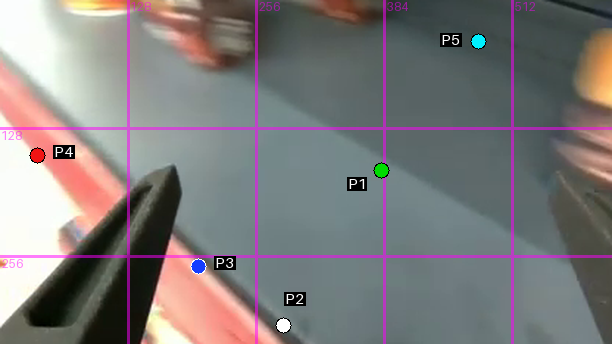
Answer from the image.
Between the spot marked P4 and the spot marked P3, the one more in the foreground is the spot marked P3.
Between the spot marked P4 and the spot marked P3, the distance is twenty-one centimetres.
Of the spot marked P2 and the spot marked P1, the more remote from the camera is the spot marked P1.
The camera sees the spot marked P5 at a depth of forty-one centimetres.
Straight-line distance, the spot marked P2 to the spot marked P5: thirty centimetres.
